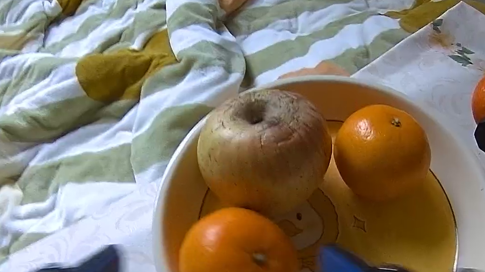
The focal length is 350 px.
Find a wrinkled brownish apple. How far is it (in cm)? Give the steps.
Position in the image: (263, 150)
Edge pixels: (199, 133), (328, 167)
Apparent size = sqrt((328 - 199)**2 + (167 - 133)**2) = 133 px
Real size ~ 6.7 cm
Distance = focal length * real size / apparent size = 350 * 6.7 / 133 = 17.6 cm
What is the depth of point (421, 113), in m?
0.200
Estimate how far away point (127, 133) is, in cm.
50.3
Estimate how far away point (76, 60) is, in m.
0.543
